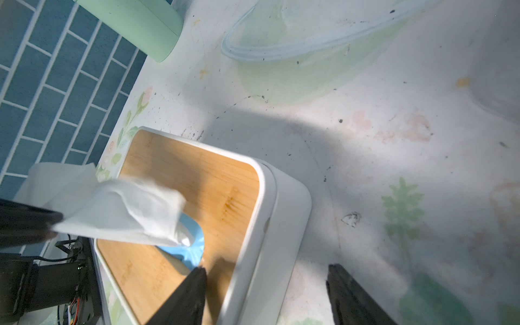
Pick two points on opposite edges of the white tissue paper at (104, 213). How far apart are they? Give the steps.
Actual size ≈ 3.2 cm
Edge pixels: (100, 238), (110, 180)
Size in the image = sqrt((110 - 100)^2 + (238 - 180)^2) = 59 px
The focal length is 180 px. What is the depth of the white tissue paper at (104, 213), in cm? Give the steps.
Depth = focal length * actual size / size in the image = 180 * 3.2 / 59 = 9.8 cm
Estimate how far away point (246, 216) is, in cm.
9.0
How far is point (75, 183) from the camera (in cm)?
10.8
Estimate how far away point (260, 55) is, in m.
0.227
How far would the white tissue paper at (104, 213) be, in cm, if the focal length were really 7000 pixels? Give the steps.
Depth = focal length * actual size / size in the image = 7000 * 3.2 / 59 = 379.7 cm
